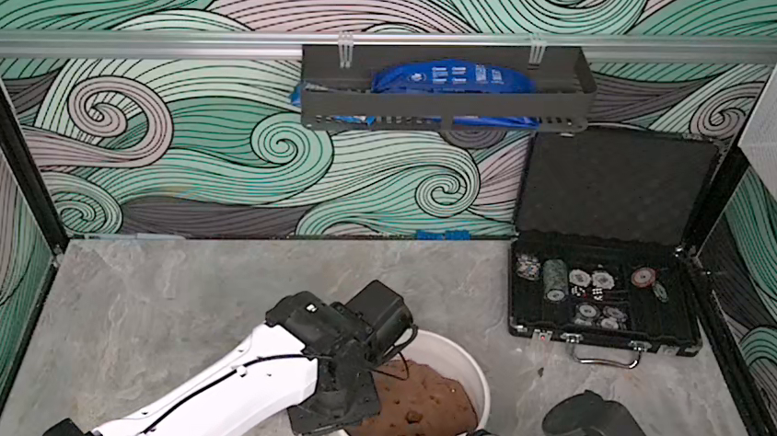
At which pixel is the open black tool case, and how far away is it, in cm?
(599, 266), 119.1 cm
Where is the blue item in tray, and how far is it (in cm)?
(421, 76), 94.6 cm
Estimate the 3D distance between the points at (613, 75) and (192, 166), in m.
0.703
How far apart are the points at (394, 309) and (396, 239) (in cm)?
60.7
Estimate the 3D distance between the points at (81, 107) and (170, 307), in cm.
35.1
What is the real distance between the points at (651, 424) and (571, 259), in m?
0.313
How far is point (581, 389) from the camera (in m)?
1.034
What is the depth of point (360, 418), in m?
0.732
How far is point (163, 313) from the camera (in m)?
1.127
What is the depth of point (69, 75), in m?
1.021
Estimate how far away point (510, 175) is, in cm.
117.7
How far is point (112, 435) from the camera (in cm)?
47.4
